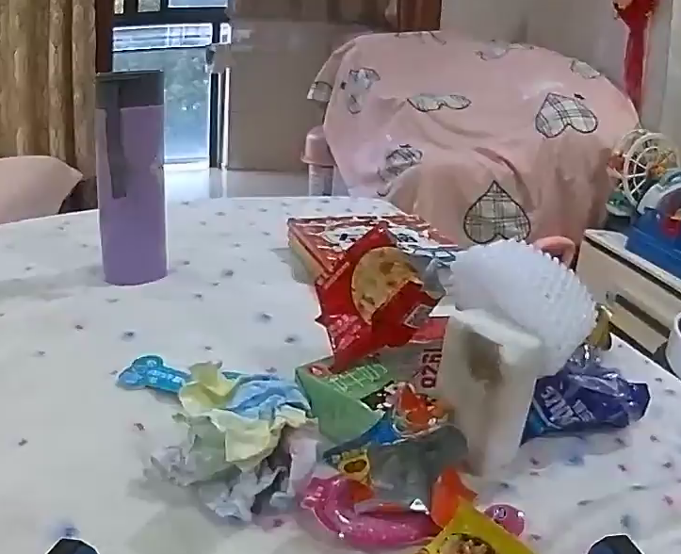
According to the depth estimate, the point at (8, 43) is 188 cm from the camera.
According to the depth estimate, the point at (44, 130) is 204 cm from the camera.
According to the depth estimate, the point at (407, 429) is 26 cm from the camera.
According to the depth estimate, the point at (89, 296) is 48 cm from the camera.
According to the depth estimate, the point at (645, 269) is 133 cm from the camera.
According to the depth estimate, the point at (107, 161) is 46 cm from the camera.
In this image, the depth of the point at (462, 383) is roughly 29 cm.
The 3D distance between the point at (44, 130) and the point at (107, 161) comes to 192 cm.
